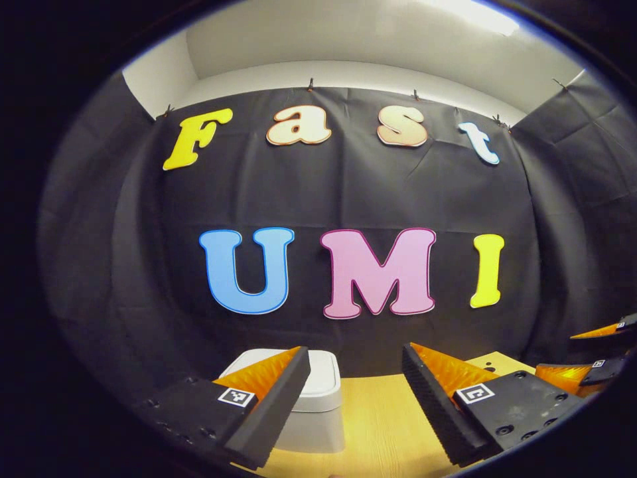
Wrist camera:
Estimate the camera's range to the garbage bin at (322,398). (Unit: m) 0.231
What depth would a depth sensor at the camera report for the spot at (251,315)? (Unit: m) 0.649
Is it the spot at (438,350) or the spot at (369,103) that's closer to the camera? spot at (438,350)
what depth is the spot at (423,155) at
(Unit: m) 0.642
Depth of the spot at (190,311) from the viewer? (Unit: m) 0.669
